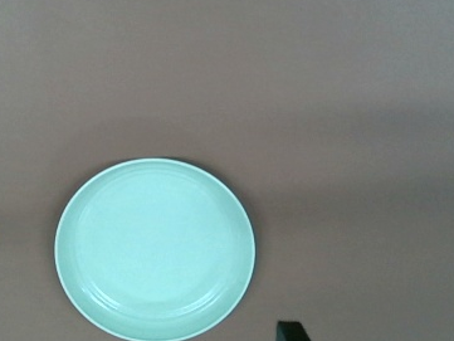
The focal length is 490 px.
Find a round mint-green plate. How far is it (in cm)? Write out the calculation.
Pixel: (156, 243)
Edge pixels: (55, 251), (254, 251)
Size in the image = 254 - 55 = 199 px
Actual size ≈ 19.8 cm
Distance = focal length × actual size / size in the image = 490 × 19.8 / 199 = 48.8 cm
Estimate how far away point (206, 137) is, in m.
0.481
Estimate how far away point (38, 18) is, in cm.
45.7
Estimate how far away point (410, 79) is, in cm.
46.7
